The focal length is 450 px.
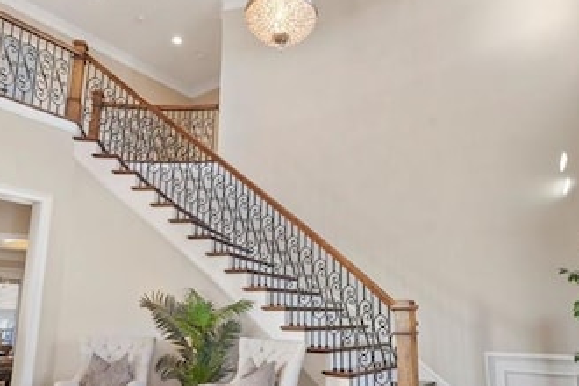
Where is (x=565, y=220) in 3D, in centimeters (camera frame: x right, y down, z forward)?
(252, 26, 409)

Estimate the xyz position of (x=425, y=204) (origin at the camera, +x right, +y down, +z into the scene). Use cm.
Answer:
(148, 14, 491)

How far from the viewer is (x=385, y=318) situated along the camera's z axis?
4.59 m

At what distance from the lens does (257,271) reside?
15.9 feet

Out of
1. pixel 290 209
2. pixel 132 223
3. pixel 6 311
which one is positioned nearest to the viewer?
pixel 132 223

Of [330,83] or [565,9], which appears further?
[330,83]

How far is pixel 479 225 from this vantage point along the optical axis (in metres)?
4.51

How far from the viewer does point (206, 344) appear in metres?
3.95

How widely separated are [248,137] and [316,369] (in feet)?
12.5

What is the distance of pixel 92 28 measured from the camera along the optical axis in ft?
25.8

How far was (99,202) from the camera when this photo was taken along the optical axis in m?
4.92

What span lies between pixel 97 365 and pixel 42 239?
145 centimetres

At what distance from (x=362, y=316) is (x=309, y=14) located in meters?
2.98

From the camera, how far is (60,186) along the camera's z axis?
476cm

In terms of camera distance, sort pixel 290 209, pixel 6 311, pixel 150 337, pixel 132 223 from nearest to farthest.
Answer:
pixel 150 337, pixel 132 223, pixel 290 209, pixel 6 311

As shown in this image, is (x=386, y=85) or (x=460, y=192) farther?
(x=386, y=85)

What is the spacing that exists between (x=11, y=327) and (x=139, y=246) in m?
5.89

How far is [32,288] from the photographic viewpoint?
4.33 m

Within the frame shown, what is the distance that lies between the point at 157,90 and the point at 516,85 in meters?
6.76

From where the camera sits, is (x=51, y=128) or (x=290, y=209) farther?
(x=290, y=209)

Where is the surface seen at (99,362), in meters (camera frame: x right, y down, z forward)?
(-1.65, 1.48, 3.86)

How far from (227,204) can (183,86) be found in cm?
471

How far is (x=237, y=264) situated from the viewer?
470cm
